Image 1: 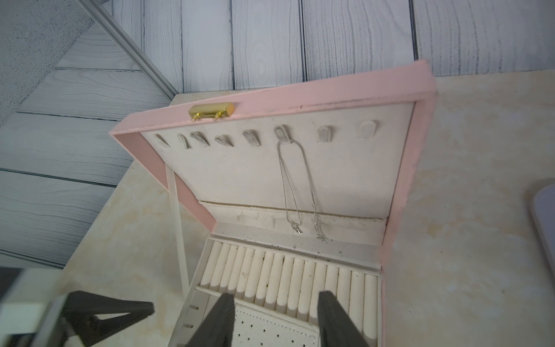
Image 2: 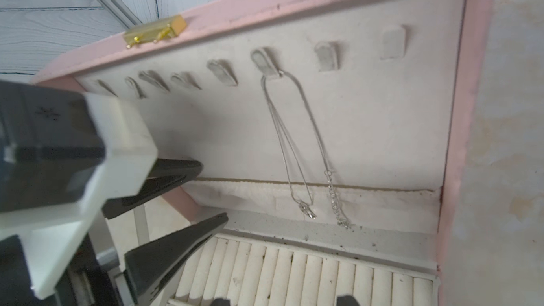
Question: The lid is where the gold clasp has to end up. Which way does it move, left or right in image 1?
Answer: Right.

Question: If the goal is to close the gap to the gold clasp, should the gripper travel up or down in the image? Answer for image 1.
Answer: Up.

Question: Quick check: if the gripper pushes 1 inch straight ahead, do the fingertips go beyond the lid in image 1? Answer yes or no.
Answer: No.

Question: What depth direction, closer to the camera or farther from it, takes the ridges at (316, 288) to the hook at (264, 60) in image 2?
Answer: Closer.

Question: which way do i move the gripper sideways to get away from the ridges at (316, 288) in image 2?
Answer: Left.

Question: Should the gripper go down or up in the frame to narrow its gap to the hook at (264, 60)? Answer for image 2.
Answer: Up.

